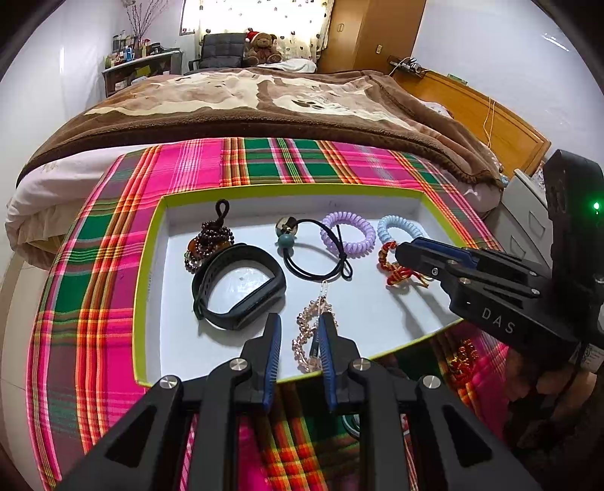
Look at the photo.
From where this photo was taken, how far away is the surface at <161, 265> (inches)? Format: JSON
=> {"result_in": 6}
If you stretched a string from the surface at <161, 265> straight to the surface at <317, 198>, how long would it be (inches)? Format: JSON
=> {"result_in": 6}
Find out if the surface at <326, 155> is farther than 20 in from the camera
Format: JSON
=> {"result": false}
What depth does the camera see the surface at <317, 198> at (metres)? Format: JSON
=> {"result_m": 0.21}
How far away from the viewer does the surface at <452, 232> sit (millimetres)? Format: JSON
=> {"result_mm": 208}
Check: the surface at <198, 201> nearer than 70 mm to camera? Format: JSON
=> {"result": false}
